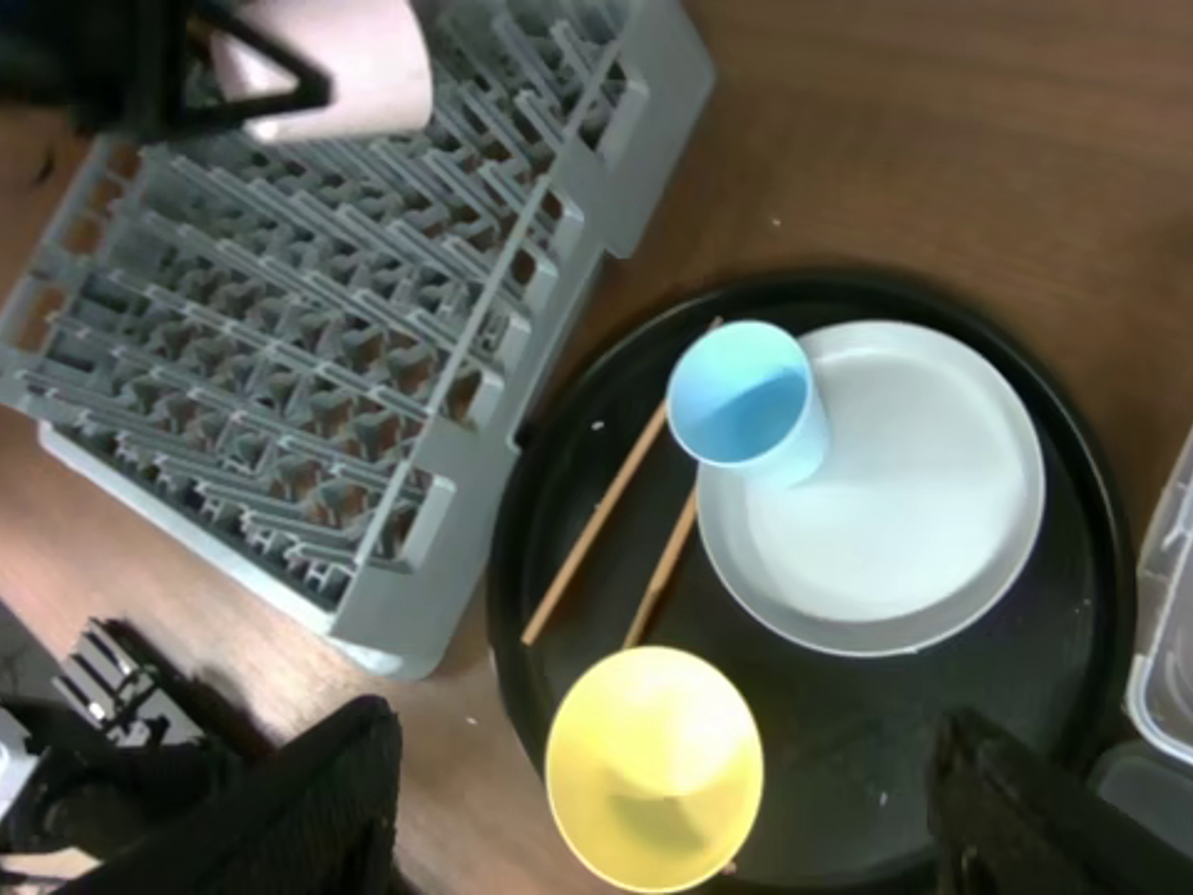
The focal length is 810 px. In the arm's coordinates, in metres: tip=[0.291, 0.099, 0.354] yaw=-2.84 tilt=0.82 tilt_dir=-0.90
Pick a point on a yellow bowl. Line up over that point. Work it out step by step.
Yellow bowl: pixel (654, 749)
Spot straight below the gripper: (914, 720)
Offset right in the image ≈ -0.143 m
Offset up in the image ≈ -0.017 m
Image right, in the arm's axes = (cos(yaw), sin(yaw)) = (cos(-2.84), sin(-2.84)) = (-0.955, -0.297)
Image up, in the arm's axes = (-sin(yaw), cos(yaw)) = (0.297, -0.955)
Move = offset right × image right + offset up × image up = -0.143 × (-0.955, -0.297) + (-0.017) × (0.297, -0.955) = (0.132, 0.059) m
Goal = tip + move = (0.291, 0.099) + (0.132, 0.059) = (0.423, 0.158) m
Length of the move = √(0.132² + 0.059²) = 0.145 m
Lined up to begin with (within 0.02 m)? 0.145 ≥ 0.02, so no
